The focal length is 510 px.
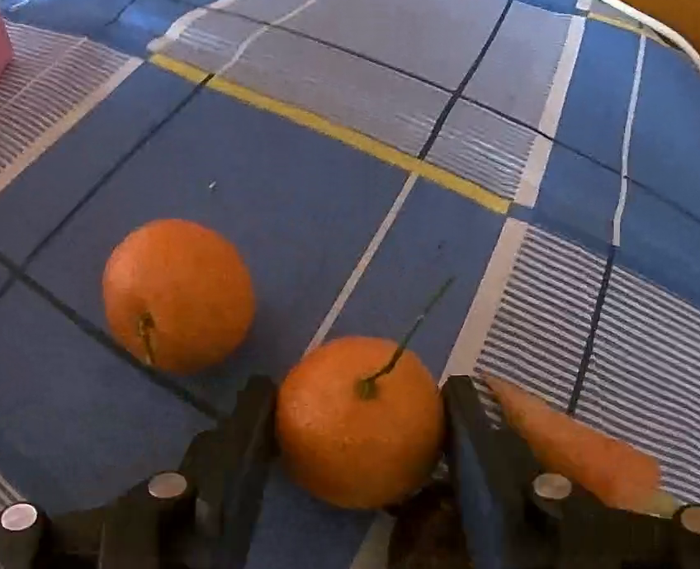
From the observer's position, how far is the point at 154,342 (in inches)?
4.42

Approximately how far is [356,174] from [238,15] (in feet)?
0.39

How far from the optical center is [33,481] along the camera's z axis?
111mm

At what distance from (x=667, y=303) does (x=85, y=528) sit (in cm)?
18.5

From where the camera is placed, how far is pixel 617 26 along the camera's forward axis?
225mm

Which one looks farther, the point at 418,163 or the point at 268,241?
the point at 418,163

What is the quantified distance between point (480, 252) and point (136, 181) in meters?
0.12

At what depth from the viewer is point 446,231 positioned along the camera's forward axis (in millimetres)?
167

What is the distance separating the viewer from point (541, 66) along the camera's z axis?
8.72 inches

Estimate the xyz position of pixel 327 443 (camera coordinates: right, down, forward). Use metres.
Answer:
(-0.005, 0.032, 0.100)

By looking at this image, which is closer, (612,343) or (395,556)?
(395,556)

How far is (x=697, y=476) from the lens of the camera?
0.13m

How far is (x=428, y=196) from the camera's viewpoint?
17.4cm

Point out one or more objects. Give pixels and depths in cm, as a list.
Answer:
- checked desk cloth (337, 140): 18.3 cm

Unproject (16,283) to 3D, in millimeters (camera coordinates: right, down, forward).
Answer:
(-109, 1, 140)

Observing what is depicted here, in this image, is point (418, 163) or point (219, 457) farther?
point (418, 163)

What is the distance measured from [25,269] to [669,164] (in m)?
0.26

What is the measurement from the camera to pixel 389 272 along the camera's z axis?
0.517 feet
